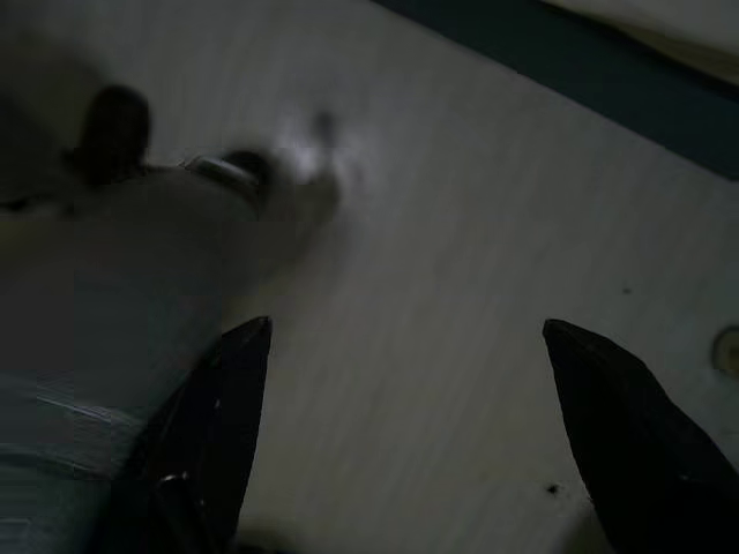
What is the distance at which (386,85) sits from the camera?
594 millimetres

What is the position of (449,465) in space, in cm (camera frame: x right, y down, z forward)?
(13.1, 31.7, 75.8)

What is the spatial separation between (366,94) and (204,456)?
580 mm

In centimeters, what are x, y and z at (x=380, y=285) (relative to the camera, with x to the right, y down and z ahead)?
(1.6, 2.0, 66.3)

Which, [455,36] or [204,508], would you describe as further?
[455,36]

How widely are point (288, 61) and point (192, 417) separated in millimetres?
572

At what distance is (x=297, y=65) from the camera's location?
1.877 ft

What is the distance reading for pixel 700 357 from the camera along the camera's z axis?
2.450 feet

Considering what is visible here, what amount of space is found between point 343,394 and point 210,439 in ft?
2.109

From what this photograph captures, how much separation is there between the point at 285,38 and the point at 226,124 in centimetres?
12.5

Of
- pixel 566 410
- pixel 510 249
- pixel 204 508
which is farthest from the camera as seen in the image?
pixel 510 249

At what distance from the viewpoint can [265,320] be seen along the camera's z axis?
0.107 metres

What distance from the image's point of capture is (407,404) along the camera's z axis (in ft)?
2.348

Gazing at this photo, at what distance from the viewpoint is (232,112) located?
57.3 centimetres

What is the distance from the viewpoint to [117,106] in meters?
0.551

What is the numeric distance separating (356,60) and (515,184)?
0.267m

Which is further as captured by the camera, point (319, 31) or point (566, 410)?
point (319, 31)

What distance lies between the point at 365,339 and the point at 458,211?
0.744 feet

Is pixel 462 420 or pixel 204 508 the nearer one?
pixel 204 508

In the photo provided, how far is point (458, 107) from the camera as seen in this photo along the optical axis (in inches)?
24.19

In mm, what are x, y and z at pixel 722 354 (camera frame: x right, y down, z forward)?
(570, 135, 749)

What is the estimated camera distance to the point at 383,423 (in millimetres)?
720

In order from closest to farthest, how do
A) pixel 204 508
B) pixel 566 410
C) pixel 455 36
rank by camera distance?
pixel 204 508 < pixel 566 410 < pixel 455 36
